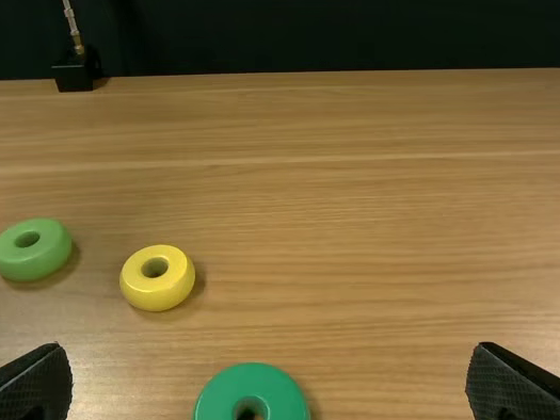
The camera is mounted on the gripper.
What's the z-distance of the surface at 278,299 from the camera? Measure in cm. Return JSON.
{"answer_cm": 27.9}
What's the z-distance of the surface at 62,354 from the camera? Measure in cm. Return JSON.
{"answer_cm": 9.2}
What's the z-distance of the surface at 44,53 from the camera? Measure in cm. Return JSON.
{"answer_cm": 63.6}
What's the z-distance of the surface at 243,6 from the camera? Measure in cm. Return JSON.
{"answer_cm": 62.4}
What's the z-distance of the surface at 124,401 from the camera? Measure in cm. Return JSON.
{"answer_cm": 22.2}
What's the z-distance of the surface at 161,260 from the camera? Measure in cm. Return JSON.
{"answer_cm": 28.0}
